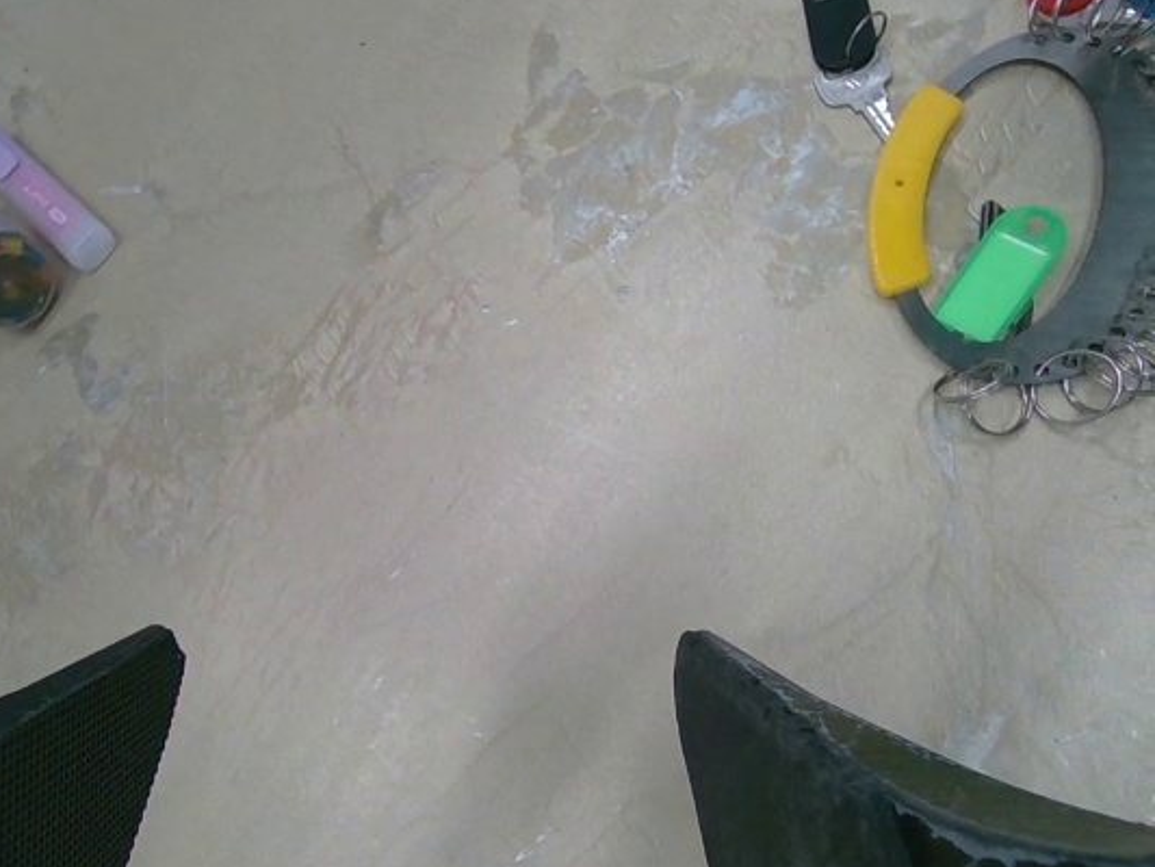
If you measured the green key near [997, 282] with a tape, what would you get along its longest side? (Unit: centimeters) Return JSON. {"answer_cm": 5}
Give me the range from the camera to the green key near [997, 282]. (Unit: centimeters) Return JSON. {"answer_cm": 26}
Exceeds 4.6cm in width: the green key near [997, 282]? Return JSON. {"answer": false}
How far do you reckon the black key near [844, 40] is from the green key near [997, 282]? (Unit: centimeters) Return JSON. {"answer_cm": 12}
